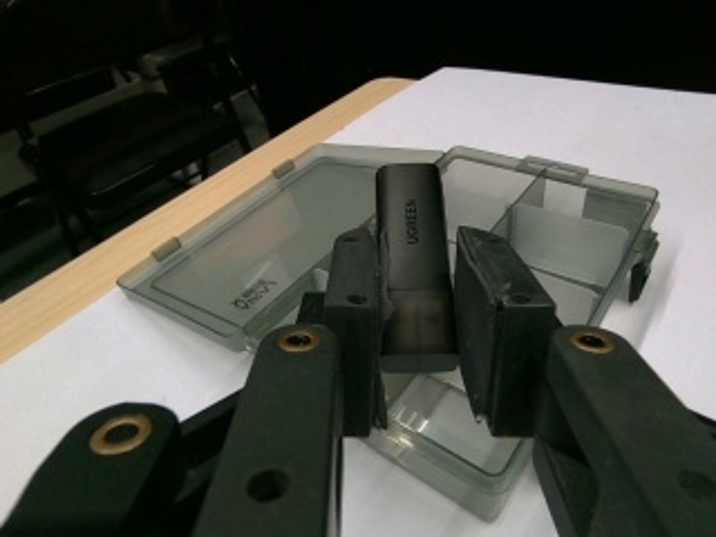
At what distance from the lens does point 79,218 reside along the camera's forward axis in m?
1.138

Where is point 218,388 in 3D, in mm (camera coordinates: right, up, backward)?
(-71, -61, -252)

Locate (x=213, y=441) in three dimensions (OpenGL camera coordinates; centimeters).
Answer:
(-2.0, -2.5, -7.0)

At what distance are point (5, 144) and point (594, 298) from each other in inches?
64.70

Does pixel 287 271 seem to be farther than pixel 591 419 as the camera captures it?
Yes

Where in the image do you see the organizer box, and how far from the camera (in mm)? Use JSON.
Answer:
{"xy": [582, 224], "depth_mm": 243}

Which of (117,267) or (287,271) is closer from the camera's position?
(287,271)

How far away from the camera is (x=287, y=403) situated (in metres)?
0.061

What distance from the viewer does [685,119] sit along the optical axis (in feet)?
1.295

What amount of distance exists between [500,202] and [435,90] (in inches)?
11.31

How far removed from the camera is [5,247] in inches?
66.46

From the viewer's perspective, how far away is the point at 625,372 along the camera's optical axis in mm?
64

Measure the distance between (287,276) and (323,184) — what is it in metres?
0.108

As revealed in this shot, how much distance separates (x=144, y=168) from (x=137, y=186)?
4.1 cm

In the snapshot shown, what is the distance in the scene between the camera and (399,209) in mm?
112

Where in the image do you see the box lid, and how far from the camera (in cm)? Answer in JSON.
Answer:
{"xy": [247, 269], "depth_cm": 30.9}

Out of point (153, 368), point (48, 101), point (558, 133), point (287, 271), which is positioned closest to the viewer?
point (153, 368)

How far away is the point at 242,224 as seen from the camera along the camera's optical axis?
1.152 ft

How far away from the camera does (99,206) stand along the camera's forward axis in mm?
1026
